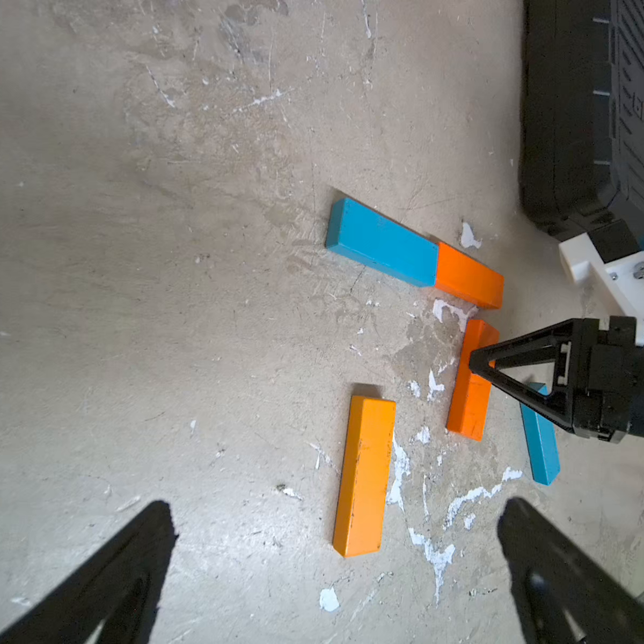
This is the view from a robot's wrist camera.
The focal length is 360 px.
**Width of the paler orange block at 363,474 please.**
31 mm

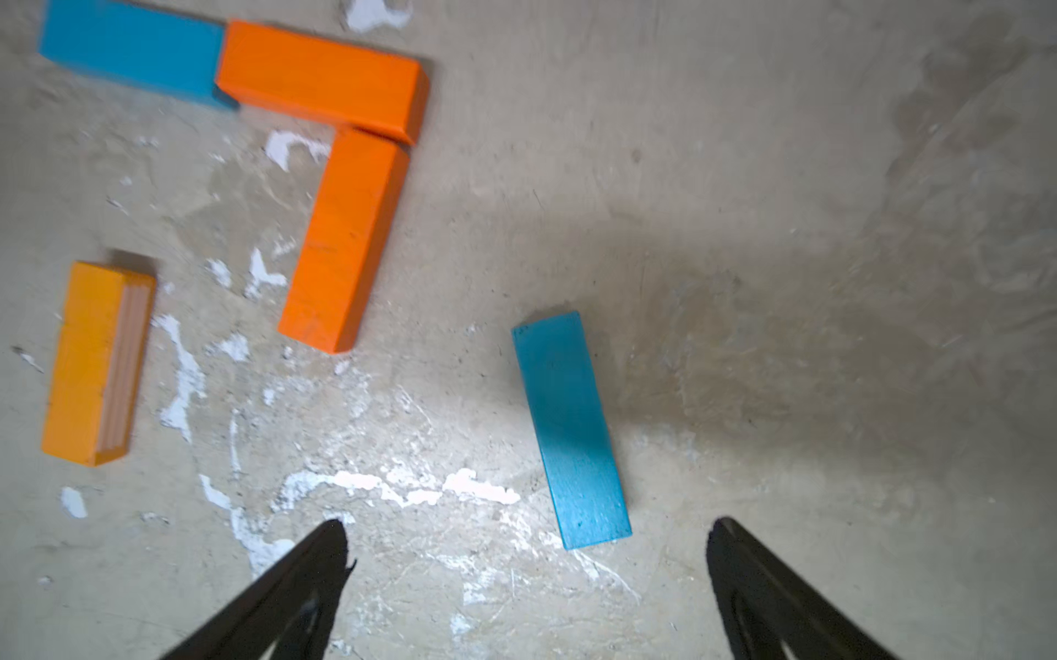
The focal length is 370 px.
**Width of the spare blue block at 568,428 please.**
29 mm

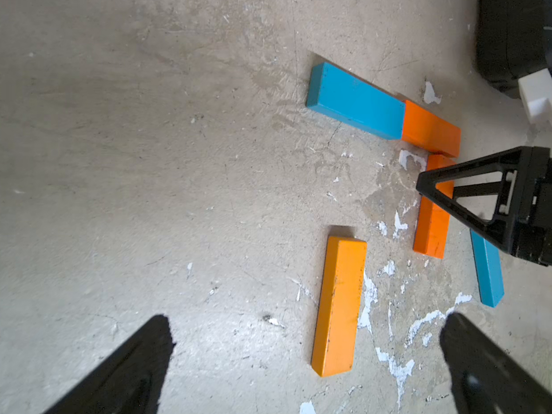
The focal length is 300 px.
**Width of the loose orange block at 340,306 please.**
32 mm

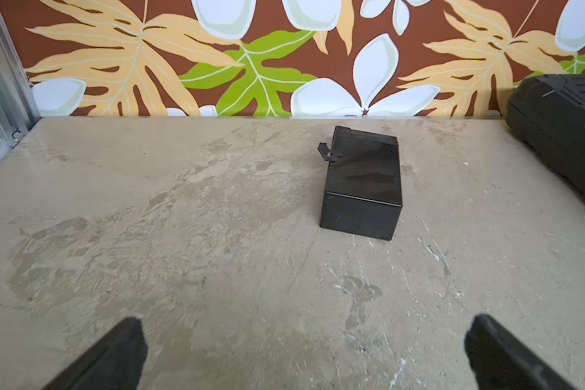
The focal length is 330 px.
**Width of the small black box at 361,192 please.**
70 mm

